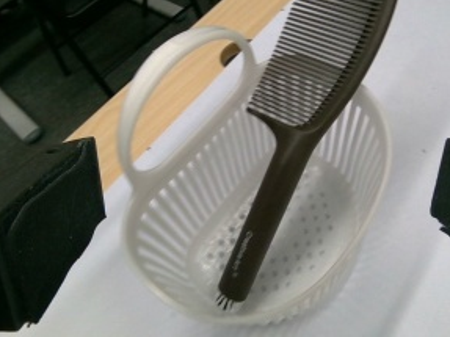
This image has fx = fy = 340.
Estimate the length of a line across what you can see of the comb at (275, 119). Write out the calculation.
Actual span ~ 4.5 cm
Opposite edges: (248, 108), (320, 139)
Span in the image = sqrt((320 - 248)**2 + (139 - 108)**2) = 78 px
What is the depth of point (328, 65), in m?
0.175
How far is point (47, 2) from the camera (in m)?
0.876
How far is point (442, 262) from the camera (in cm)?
20.8
